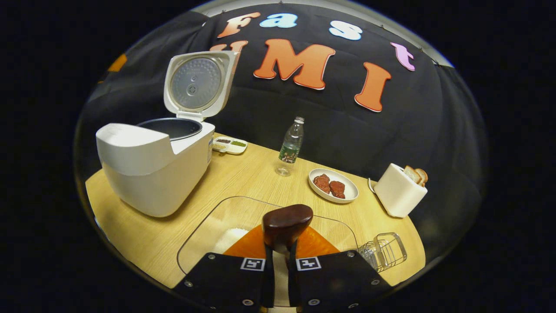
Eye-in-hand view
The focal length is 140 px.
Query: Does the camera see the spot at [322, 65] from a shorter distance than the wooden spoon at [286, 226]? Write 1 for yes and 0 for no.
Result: 0
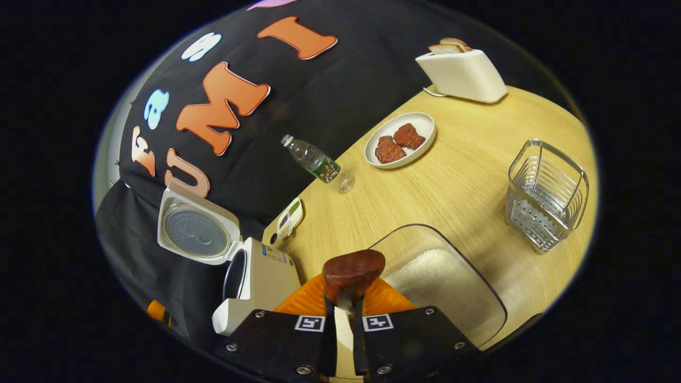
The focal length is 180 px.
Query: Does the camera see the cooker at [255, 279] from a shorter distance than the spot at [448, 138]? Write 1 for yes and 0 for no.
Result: 1
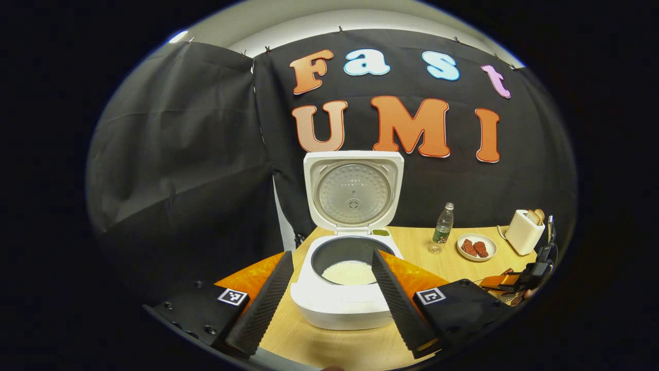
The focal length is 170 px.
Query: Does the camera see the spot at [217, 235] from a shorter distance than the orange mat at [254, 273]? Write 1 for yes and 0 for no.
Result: 0
